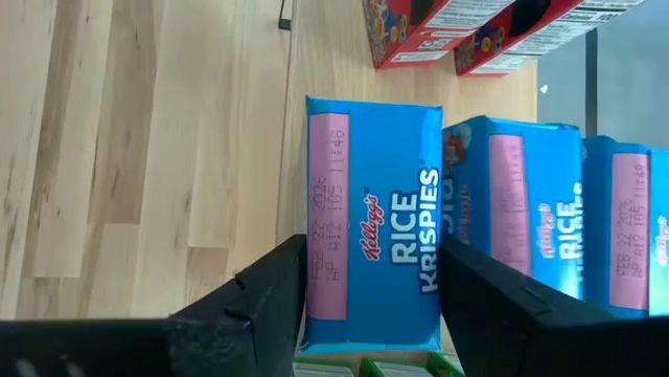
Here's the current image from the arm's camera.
Can you estimate how far the spot at column 548, row 269 is from the spot at column 448, row 84? (Unit: inches) Digits only.
6.9
Say the depth of the blue cereal box at column 373, row 226. (Unit: inches) Digits only.
3.6
I'd like the distance from the camera to the spot at column 548, row 269. (Unit: inches) Digits only.
4.3
The blue cereal box at column 373, row 226 from the spot at column 131, row 97, distance? (Unit: inches) Digits only.
13.0
distance from camera to the spot at column 131, row 97? (Unit: inches) Digits only.
12.8
Which is closest to the camera between the spot at column 348, row 150 and the spot at column 448, row 84?
spot at column 348, row 150
farther from camera: the spot at column 300, row 41 than the spot at column 31, row 42?
No.
